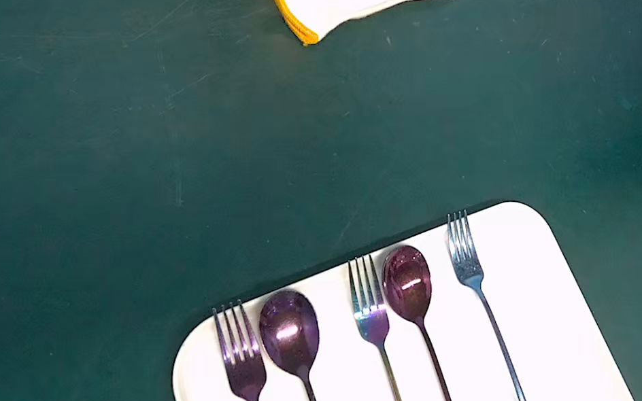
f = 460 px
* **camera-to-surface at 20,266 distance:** 33.6 centimeters
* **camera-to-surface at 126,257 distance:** 34.2 centimeters
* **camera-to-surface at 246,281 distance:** 34.3 centimeters
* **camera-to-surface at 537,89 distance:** 41.6 centimeters
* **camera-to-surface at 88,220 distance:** 34.8 centimeters
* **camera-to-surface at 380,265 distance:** 35.3 centimeters
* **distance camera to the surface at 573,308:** 35.4 centimeters
